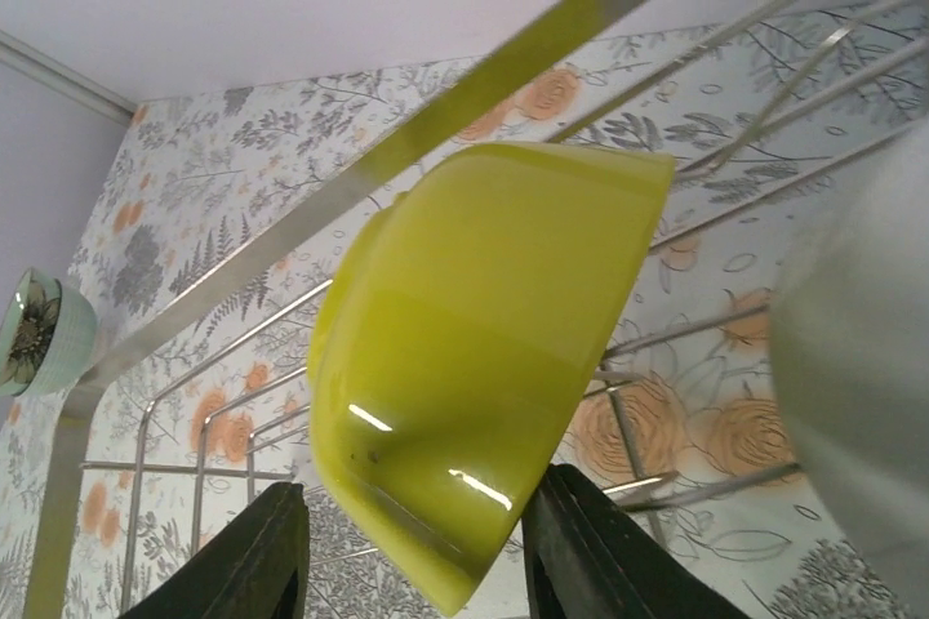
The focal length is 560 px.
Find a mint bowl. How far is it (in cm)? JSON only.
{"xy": [39, 333], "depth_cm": 46.6}
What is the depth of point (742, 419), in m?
0.171
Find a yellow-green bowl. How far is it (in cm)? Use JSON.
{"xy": [484, 348], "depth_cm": 8.5}
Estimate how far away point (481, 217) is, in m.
0.094
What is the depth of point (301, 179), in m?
0.389
